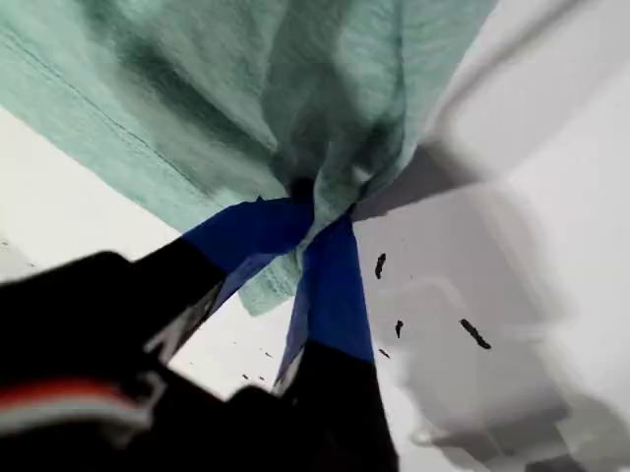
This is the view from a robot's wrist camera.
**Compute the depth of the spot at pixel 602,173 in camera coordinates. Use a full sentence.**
In this image, the depth of the spot at pixel 602,173 is roughly 12 cm.

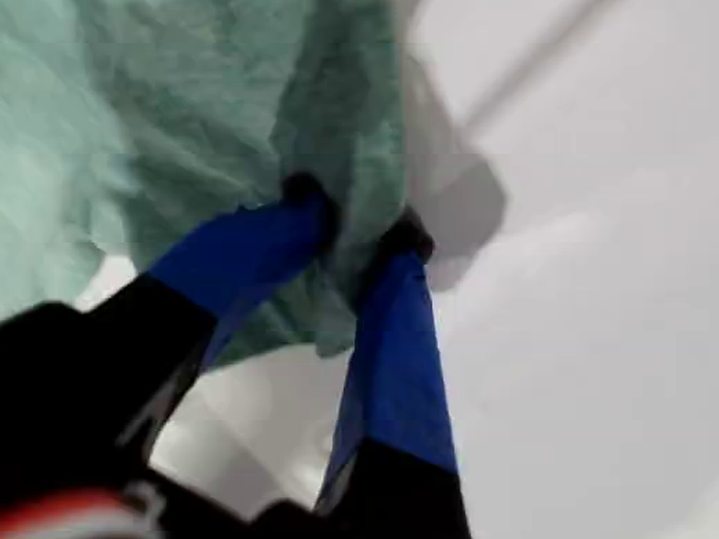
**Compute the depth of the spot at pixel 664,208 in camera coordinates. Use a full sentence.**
In this image, the depth of the spot at pixel 664,208 is roughly 17 cm.

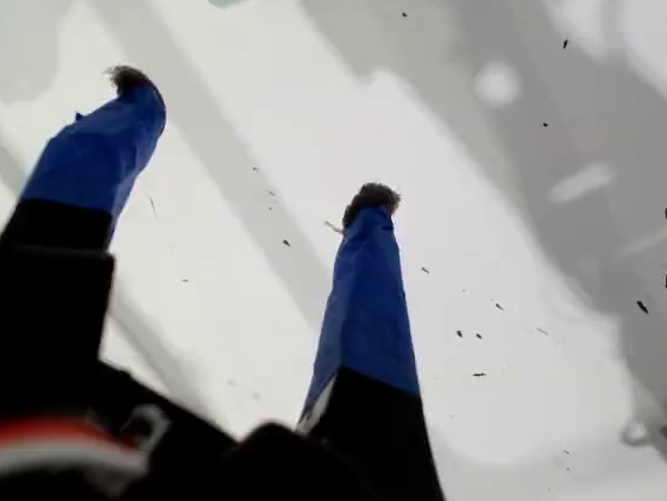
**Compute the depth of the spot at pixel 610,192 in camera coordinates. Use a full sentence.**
In this image, the depth of the spot at pixel 610,192 is roughly 19 cm.

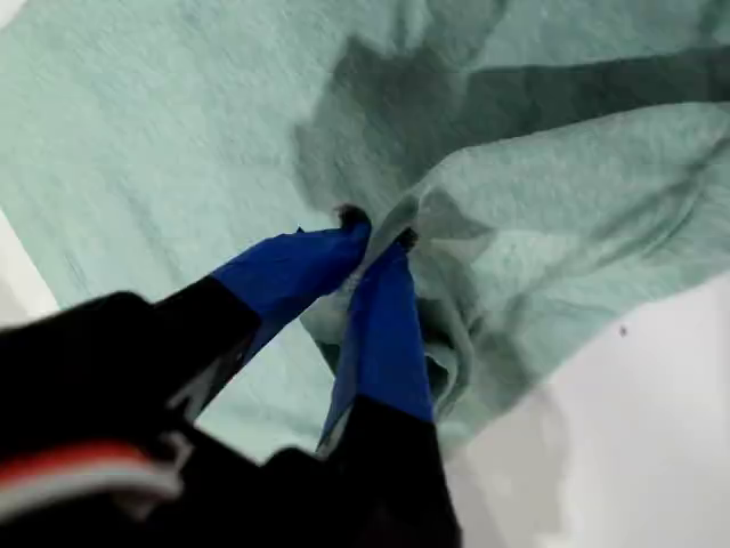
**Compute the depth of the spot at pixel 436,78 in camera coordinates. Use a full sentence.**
In this image, the depth of the spot at pixel 436,78 is roughly 20 cm.

